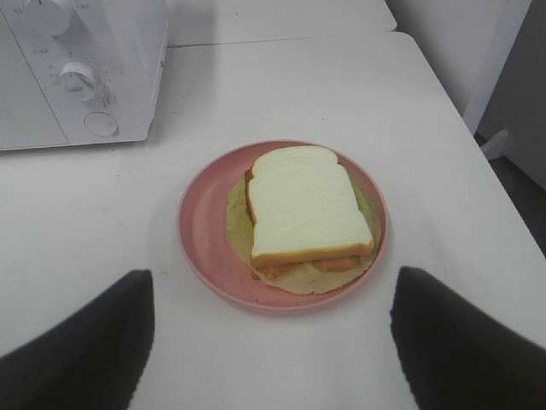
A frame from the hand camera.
I need the approach-axis distance from the fingertips to the pink plate at column 206, row 247. Answer in cm. Number only.
=> 27.4
State the lateral offset of the pink plate at column 206, row 247 with respect to the gripper tips. Answer in cm.
=> left: 6.1
Along the approach direction, how far must the gripper still advance to reach the sandwich at column 305, row 226? Answer in cm. Number only.
=> 24.3
Figure out whether the sandwich at column 305, row 226 lies left or right of the hand.
=> right
